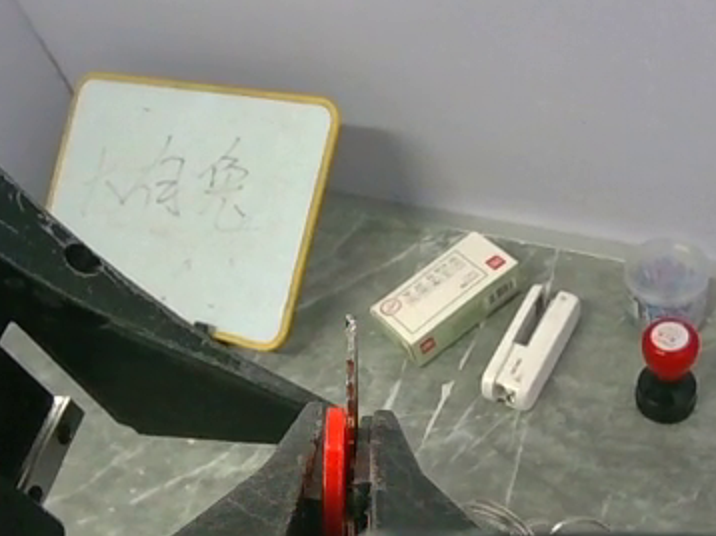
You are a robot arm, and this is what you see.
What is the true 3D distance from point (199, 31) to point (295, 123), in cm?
15.4 cm.
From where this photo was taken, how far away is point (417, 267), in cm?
69.9 cm.
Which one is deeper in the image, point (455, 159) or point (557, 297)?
Point (455, 159).
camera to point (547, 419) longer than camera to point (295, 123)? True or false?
False.
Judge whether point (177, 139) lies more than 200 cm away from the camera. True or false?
False.
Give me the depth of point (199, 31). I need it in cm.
73.9 cm.
